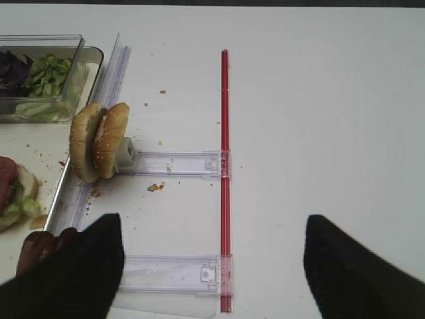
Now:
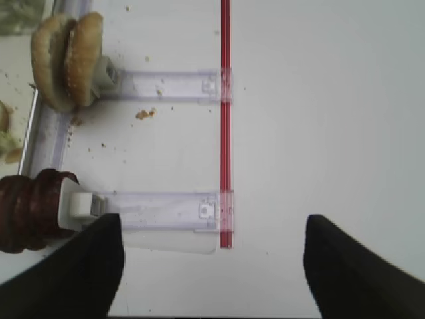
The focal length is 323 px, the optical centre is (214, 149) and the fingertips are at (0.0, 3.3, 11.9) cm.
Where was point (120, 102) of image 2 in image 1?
[135, 176]
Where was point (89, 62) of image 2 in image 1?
[116, 139]
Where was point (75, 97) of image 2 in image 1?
[100, 169]
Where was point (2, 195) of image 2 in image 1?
[32, 245]
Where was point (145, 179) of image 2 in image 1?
[152, 244]
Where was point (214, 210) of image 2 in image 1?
[214, 274]
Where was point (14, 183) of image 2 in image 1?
[42, 237]
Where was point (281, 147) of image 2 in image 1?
[275, 216]
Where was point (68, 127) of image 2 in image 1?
[88, 198]
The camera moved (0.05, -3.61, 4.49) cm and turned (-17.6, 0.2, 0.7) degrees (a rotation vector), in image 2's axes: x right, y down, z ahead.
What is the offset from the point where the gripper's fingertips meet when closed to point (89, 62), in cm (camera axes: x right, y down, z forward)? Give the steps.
In image 1: (116, 139)
Lens distortion: small
Corrected for the turn = (116, 139) rotated by (17.6, -0.2, -0.7) degrees = (108, 37)
Disparity in y = 37 - 62 = -25 px
Pixels from centre = 37 - 149 = -112 px
Depth = (focal length * move down - pixels from centre * move ahead) / disparity = (323 * (-3.61) - (-112) * 4.49) / (-25) = (-1166.03 - (-502.88)) / (-25) = -663.15 / (-25) = 26.5 cm
Right of the camera: about -10.1 cm
Down from the camera: about -7.0 cm
From the fingertips = (right, down, depth) - fingertips = (-10.1, -7.0, 26.5) - (0.0, 3.3, 11.9) = (-10.1, -10.3, 14.6) cm
Would closing now pinch that exact spot? no
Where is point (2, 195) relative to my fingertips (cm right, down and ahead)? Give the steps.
In image 1: (32, 245)
Lens distortion: small
Corrected for the turn = (32, 245) rotated by (17.6, -0.2, -0.7) degrees = (39, 145)
Disparity in y = 145 - 195 = -50 px
Pixels from centre = 145 - 149 = -4 px
Depth = (focal length * move down - pixels from centre * move ahead) / disparity = (323 * (-3.61) - (-4) * 4.49) / (-50) = (-1166.03 - (-17.96)) / (-50) = -1148.07 / (-50) = 23.0 cm
Right of the camera: about -14.9 cm
Down from the camera: about 3.3 cm
From the fingertips = (right, down, depth) - fingertips = (-14.9, 3.3, 23.0) - (0.0, 3.3, 11.9) = (-14.9, 0.0, 11.1) cm
Would closing now pinch that exact spot? no
